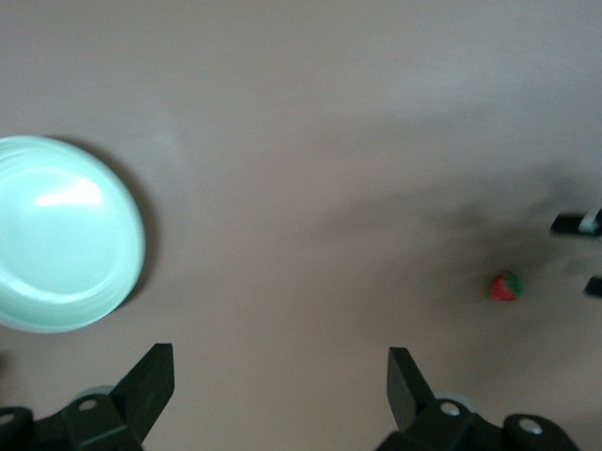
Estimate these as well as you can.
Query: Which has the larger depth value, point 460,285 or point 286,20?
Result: It would be point 460,285.
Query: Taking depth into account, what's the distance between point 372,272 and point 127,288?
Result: That's roughly 26.3 cm.
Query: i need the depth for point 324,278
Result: About 41.2 cm from the camera.
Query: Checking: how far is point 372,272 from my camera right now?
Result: Point 372,272 sits about 41.4 cm away.
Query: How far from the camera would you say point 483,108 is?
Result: 37.9 cm.
